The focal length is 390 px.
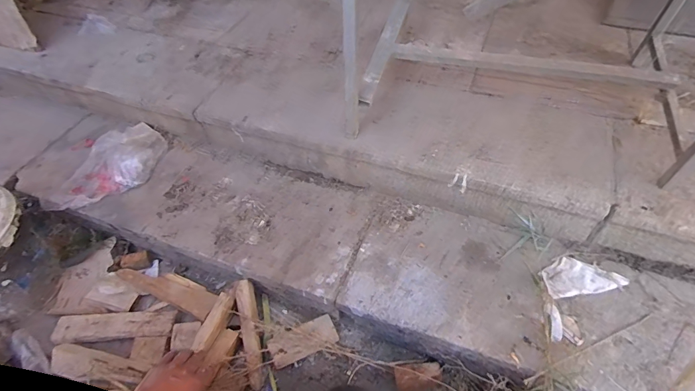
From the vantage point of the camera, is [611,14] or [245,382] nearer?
[245,382]

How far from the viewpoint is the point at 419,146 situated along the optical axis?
0.908m

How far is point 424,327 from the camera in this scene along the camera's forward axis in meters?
0.784

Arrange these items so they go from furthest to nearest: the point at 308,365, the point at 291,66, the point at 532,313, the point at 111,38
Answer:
the point at 111,38 > the point at 291,66 > the point at 308,365 > the point at 532,313

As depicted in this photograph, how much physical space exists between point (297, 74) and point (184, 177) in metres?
0.429

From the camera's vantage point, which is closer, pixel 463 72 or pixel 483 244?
pixel 483 244

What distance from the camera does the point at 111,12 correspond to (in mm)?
1420

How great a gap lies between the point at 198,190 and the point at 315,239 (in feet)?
1.190

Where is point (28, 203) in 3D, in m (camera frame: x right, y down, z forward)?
(-0.832, 0.022, 1.026)

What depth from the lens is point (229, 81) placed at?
1.125 meters

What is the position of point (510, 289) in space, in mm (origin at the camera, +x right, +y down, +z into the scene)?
(344, 197, 826)

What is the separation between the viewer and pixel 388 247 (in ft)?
2.998

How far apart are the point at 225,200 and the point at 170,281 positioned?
25.8cm

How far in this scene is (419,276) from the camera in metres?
0.858

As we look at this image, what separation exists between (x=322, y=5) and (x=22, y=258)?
1.140 m

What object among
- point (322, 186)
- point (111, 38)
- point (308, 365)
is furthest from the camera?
point (111, 38)

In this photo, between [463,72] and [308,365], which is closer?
[308,365]

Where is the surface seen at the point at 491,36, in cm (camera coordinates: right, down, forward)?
(44.5, -49.2, 121.2)

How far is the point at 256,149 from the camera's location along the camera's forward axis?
111.5 cm

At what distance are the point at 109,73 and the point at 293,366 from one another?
3.328ft

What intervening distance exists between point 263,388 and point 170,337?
0.255 m

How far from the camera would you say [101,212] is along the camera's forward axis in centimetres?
104.3

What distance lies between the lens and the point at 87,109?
1254mm
